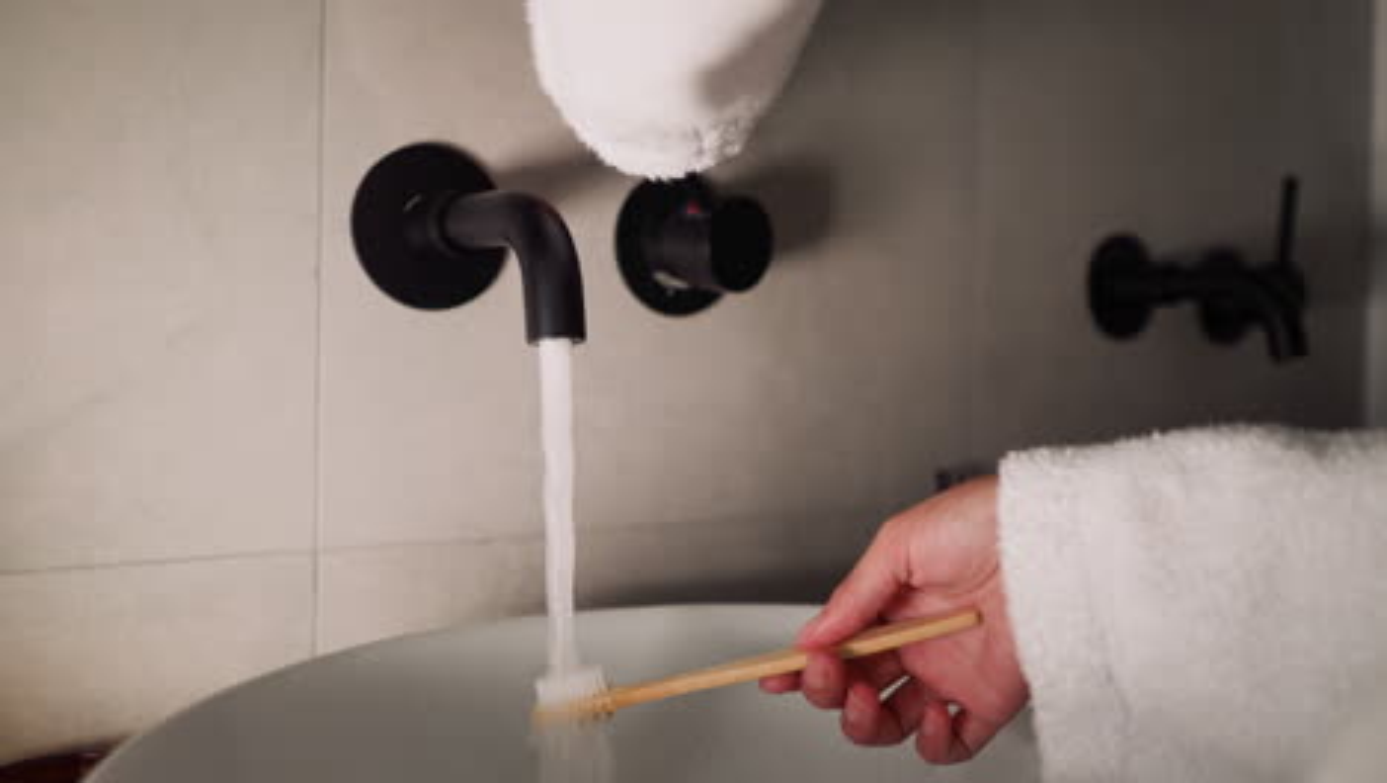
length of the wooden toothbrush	0.171 meters
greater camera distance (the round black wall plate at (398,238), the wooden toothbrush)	The round black wall plate
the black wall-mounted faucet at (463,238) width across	0.060 meters
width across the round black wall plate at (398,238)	0.069 meters
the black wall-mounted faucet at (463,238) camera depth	0.579 meters
